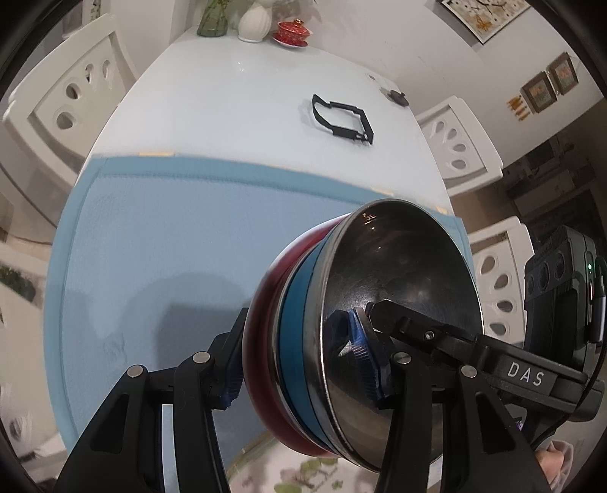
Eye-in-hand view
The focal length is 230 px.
the spot at pixel column 359, row 282 depth estimate (inches) ... 5.9
the spot at pixel column 217, row 321 depth estimate (inches) ... 8.6
the spot at pixel column 361, row 280 depth estimate (inches) ... 5.9
the spot at pixel column 316, row 402 depth estimate (inches) ... 2.8
the spot at pixel column 231, row 150 depth estimate (inches) ... 11.4
the spot at pixel column 228, row 392 depth estimate (inches) ... 2.7
distance from camera to the spot at pixel column 303, row 360 (inches) ... 3.0
